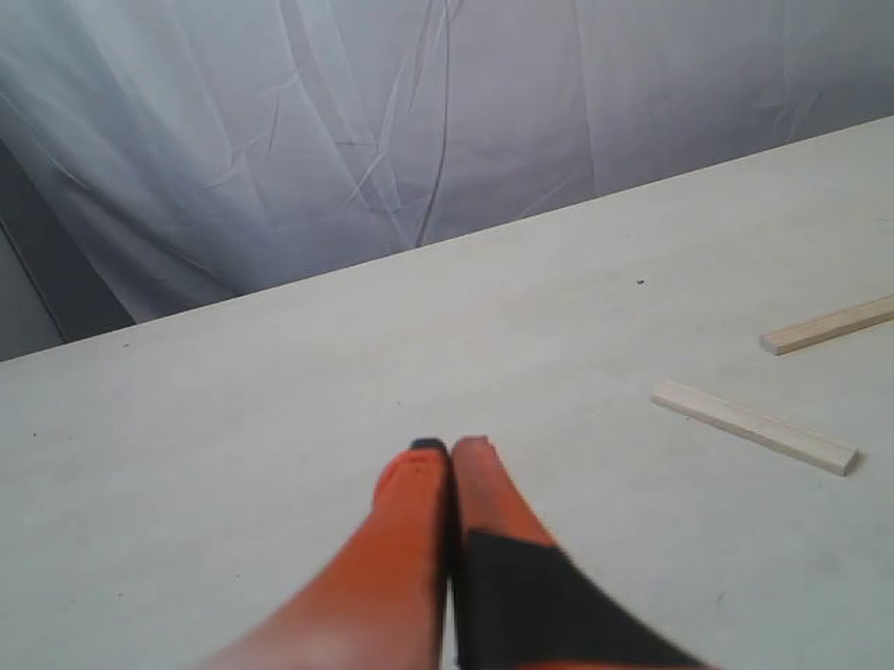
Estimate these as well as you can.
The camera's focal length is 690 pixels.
How far off is the wooden stick seen at (808,447) from whoever took this picture?
[A] 35.8 cm
[B] 76.7 cm
A
Which way is the wooden stick seen at (808,447) from the fingertips, left or right, and how far?
[A] left: 18.5 cm
[B] right: 18.5 cm
B
